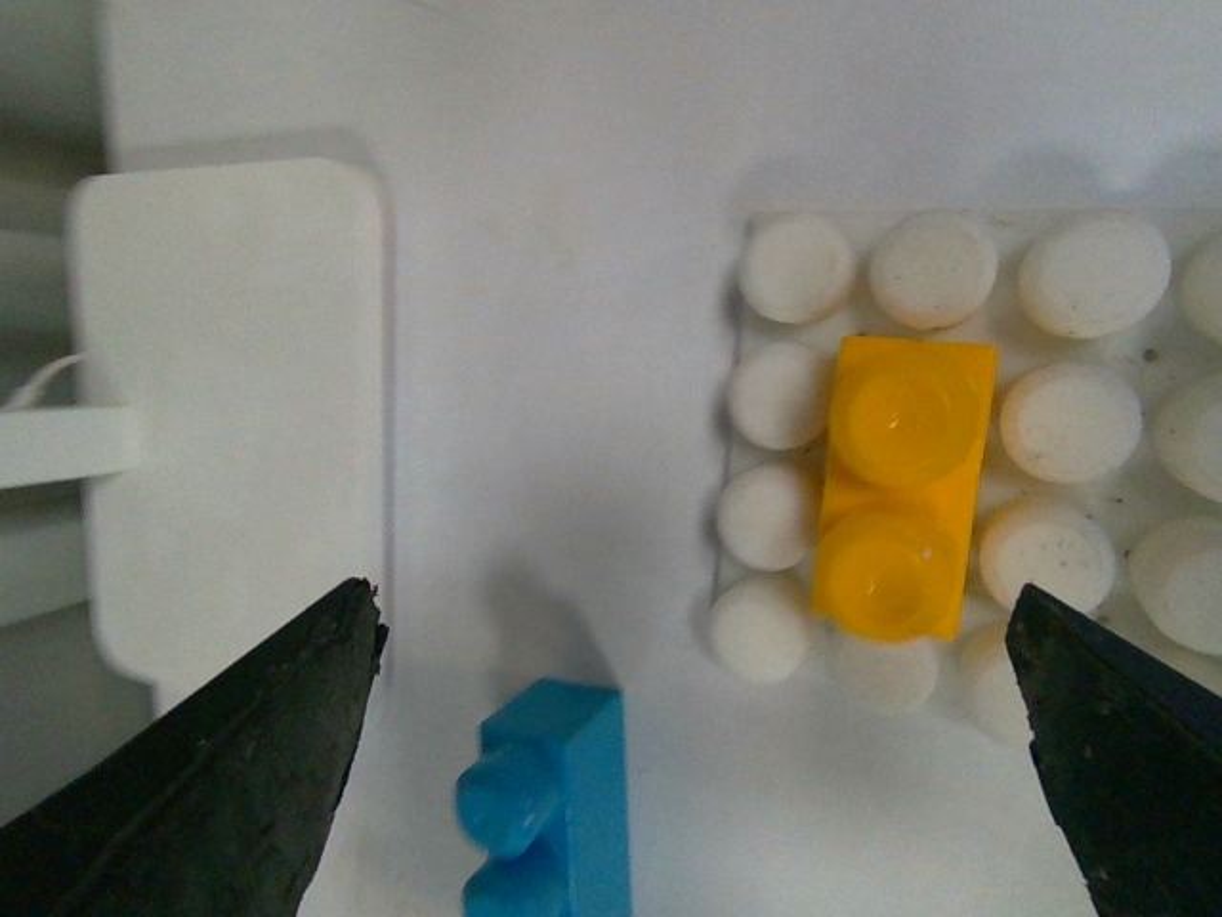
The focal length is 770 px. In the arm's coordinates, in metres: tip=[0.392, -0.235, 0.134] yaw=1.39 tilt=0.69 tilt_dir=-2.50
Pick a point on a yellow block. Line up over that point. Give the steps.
Yellow block: pixel (909, 400)
Spot straight below the gripper: (831, 537)
Error right in the picture ≈ 0.015 m
Error up in the picture ≈ 0.030 m
Picture right, in the arm's axes = (cos(yaw), sin(yaw)) = (cos(1.39), sin(1.39)) = (0.180, 0.984)
Picture up, in the arm's axes = (-sin(yaw), cos(yaw)) = (-0.984, 0.180)
Move = error right × picture right + error up × picture up = 0.015 × (0.180, 0.984) + 0.030 × (-0.984, 0.180) = (-0.027, 0.020) m
Target = tip + move = (0.392, -0.235) + (-0.027, 0.020) = (0.365, -0.215) m
Length of the move = √((-0.027)² + 0.020²) = 0.034 m
Lined up before the move (within 0.02 m)? 0.034 ≥ 0.02, so no
